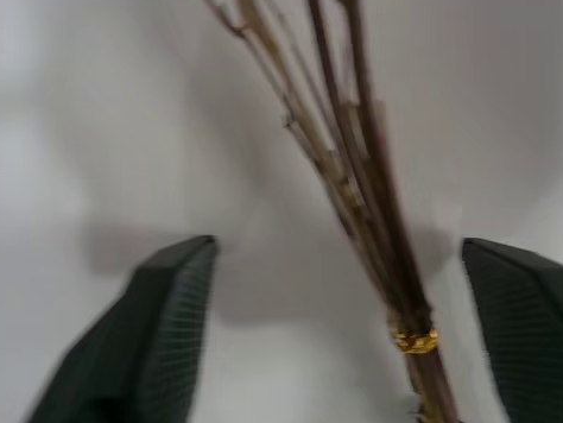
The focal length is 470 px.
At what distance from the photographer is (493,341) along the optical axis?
0.285ft

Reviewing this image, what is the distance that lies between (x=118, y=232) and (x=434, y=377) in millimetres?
76

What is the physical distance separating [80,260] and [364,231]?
0.06 metres

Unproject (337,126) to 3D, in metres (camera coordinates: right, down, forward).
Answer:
(0.010, -0.016, 0.086)

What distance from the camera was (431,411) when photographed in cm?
10.4

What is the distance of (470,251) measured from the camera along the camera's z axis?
3.73 inches

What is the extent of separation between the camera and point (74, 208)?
10.4cm

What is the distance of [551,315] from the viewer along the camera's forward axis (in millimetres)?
69

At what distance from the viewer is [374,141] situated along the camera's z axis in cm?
8.8

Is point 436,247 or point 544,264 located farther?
point 436,247

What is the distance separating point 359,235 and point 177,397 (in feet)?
0.15

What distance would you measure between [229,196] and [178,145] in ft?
0.05

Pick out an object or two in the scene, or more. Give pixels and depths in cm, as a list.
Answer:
- bound stems (359,191): 9.0 cm

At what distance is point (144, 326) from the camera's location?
69mm

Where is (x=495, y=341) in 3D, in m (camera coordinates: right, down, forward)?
(0.040, 0.025, 0.086)

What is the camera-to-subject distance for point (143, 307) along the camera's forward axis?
71mm
